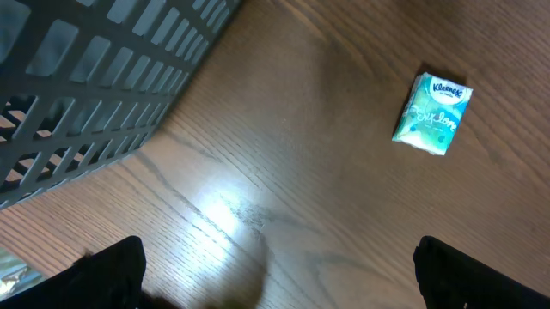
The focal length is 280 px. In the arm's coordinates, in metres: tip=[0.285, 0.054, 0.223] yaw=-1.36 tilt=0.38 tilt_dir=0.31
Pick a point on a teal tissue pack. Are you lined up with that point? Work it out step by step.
Teal tissue pack: pixel (440, 97)
Going straight down, the gripper lands at: (284, 167)
Offset right in the picture ~ 0.158 m
Offset up in the picture ~ 0.079 m
Picture right, in the arm's axes = (cos(yaw), sin(yaw)) = (cos(-1.36), sin(-1.36)) = (0.209, -0.978)
Picture up, in the arm's axes = (-sin(yaw), cos(yaw)) = (0.978, 0.209)
Move = offset right * picture right + offset up * picture up = 0.158 * (0.209, -0.978) + 0.079 * (0.978, 0.209) = (0.110, -0.138) m
Target = tip + move = (0.285, 0.054) + (0.110, -0.138) = (0.395, -0.084) m
Length of the move = sqrt(0.110**2 + (-0.138)**2) = 0.176 m
Lined up (within 0.02 m)? 0.176 >= 0.02, so no
